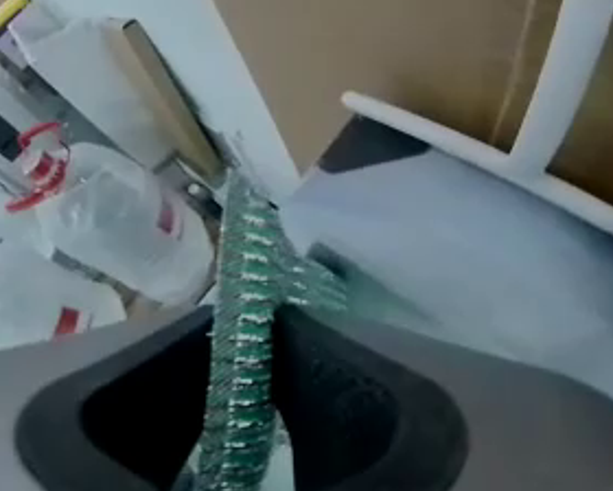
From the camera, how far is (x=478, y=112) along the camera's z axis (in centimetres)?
19.3

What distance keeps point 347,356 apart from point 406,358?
13 mm

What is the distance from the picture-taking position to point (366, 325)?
0.099 metres

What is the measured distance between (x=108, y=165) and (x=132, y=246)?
0.623ft

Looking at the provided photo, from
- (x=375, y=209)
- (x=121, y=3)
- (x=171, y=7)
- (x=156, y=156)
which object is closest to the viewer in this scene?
(x=375, y=209)

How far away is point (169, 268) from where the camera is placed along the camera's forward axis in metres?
0.808

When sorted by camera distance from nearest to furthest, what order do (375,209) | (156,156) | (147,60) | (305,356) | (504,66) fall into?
1. (305,356)
2. (504,66)
3. (375,209)
4. (147,60)
5. (156,156)

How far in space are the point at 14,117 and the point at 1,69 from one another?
208mm

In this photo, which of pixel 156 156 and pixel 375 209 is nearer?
pixel 375 209

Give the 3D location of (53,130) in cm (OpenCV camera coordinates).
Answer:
(-50.9, -20.6, 51.9)

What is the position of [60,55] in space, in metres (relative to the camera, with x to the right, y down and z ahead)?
(-0.598, -0.429, 0.571)

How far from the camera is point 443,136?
0.186m

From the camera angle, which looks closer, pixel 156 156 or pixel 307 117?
pixel 307 117

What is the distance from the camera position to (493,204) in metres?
0.189

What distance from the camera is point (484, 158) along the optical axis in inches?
6.89

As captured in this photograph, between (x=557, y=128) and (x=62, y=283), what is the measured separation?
0.947 metres

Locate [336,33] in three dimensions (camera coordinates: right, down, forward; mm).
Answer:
(27, -155, 213)

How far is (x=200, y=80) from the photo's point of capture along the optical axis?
21.64 inches

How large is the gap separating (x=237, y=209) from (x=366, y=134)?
159 millimetres

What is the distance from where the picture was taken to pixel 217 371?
0.328 ft

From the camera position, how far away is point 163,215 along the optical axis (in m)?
0.722

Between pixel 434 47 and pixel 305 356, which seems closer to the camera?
pixel 305 356

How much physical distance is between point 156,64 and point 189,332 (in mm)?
701
